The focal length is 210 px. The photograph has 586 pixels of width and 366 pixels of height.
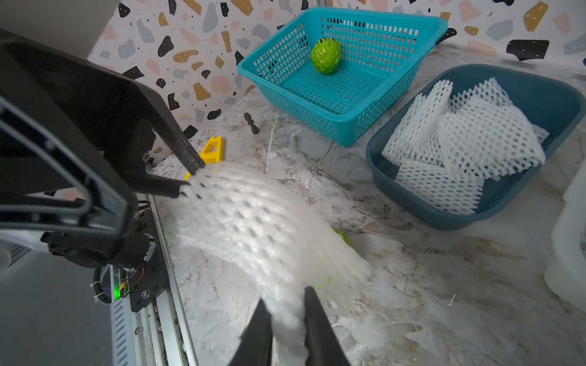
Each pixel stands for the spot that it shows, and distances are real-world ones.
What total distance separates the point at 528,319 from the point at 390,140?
0.24m

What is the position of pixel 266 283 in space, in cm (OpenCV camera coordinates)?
(-0.8, 3.4, 7.3)

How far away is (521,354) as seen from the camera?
201mm

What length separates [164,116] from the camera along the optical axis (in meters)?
0.13

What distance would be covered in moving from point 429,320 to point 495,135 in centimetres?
21.8

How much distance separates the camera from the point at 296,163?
41.4 centimetres

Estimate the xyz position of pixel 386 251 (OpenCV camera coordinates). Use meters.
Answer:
(0.136, 0.089, 0.284)

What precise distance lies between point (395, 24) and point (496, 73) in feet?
0.62

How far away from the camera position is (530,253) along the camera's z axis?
0.24 meters

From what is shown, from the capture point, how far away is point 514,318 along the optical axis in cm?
21.5

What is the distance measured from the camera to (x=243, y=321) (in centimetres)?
29.6

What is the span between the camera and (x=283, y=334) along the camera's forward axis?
7.0 centimetres

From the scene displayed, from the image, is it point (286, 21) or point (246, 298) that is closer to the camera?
point (246, 298)

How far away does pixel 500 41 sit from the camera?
40.1cm

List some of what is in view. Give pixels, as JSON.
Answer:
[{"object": "net", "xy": [253, 228]}]

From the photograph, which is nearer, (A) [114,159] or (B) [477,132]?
(A) [114,159]

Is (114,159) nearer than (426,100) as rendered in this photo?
Yes

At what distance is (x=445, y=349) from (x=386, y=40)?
1.568 ft
